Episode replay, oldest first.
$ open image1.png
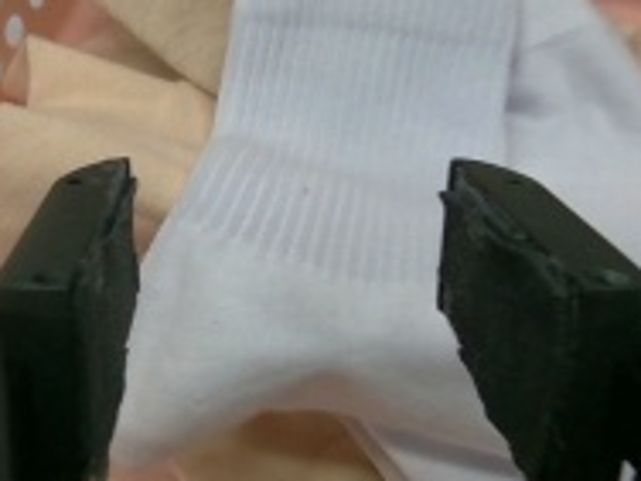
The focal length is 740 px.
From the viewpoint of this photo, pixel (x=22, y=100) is 21 cm away.
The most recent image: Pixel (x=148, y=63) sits 21 cm from the camera.
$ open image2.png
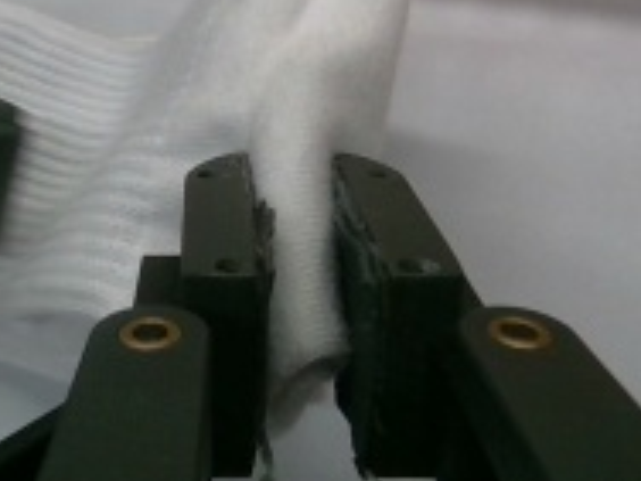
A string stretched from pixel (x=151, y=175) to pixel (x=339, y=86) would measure 3 cm.
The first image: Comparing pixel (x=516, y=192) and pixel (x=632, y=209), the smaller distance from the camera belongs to pixel (x=516, y=192).
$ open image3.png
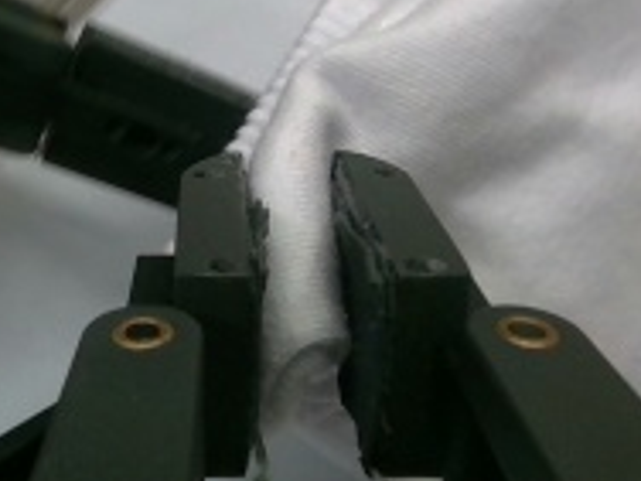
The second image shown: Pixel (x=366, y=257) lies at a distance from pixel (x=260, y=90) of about 3 cm.
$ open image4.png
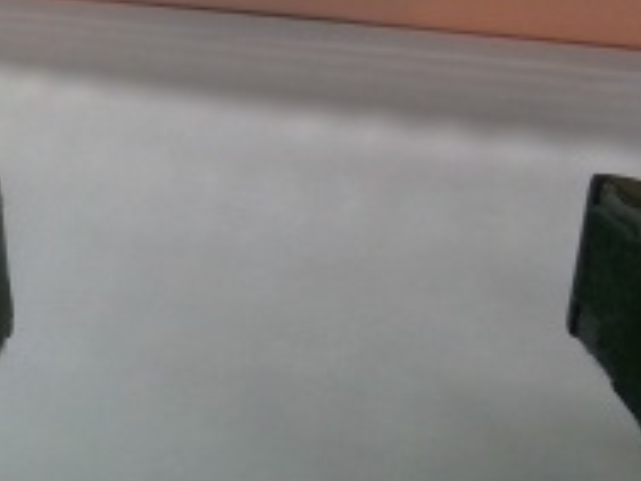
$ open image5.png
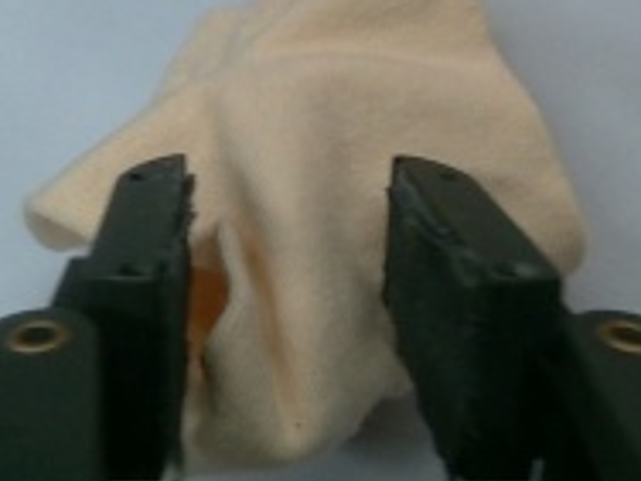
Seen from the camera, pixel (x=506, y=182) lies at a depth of 10 cm.
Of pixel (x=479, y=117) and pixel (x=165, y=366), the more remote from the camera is pixel (x=479, y=117).
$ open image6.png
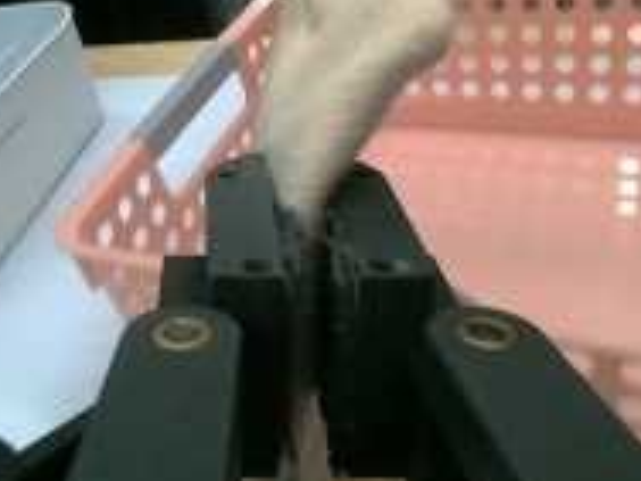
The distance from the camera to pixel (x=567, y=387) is 7 cm.
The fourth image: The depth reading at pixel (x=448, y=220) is 15 cm.
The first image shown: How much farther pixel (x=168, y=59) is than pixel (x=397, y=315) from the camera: 6 cm.
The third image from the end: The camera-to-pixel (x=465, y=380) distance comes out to 13 cm.
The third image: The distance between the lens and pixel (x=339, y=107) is 10 cm.
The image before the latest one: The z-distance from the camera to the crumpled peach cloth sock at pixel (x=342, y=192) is 10 cm.
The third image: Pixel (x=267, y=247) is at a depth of 9 cm.
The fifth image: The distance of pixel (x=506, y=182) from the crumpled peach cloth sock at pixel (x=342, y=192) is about 2 cm.
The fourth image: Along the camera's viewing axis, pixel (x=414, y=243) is 14 cm out.
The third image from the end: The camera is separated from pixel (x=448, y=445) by 12 cm.
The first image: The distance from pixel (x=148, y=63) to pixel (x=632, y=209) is 13 cm.
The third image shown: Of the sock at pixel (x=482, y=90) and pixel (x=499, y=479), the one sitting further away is the sock at pixel (x=482, y=90).
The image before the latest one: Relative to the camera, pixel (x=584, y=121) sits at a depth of 14 cm.
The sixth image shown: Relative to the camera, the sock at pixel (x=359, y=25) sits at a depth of 9 cm.
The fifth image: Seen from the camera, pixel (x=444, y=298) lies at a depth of 8 cm.
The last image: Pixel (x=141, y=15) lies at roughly 154 cm from the camera.
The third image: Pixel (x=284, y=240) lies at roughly 9 cm from the camera.
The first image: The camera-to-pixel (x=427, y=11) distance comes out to 19 cm.
